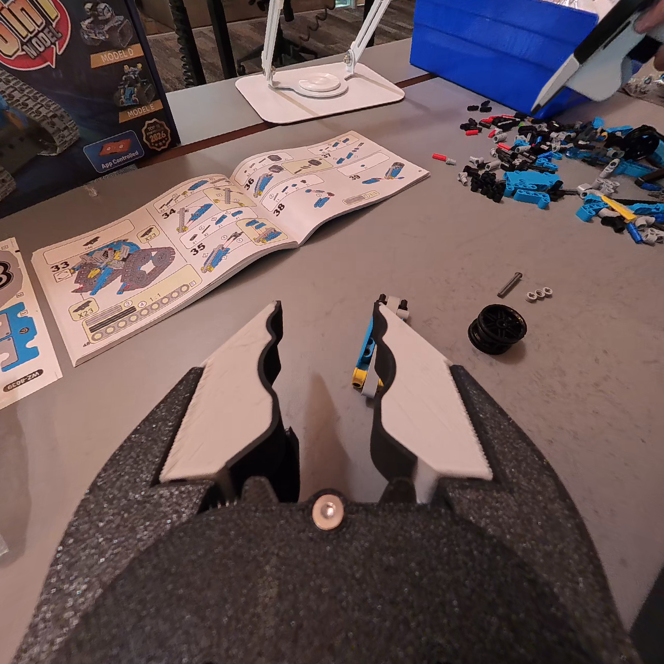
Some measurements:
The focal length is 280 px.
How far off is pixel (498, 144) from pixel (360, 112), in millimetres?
approx 189 mm
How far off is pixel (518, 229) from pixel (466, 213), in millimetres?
approx 50 mm
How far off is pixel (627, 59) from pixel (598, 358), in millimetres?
approx 335 mm
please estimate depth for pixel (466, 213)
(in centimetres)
28.1 cm, roughly.
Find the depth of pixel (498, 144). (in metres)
Pixel (498, 144) sits about 0.349 m away.
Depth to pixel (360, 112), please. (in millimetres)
Depth: 393 mm.
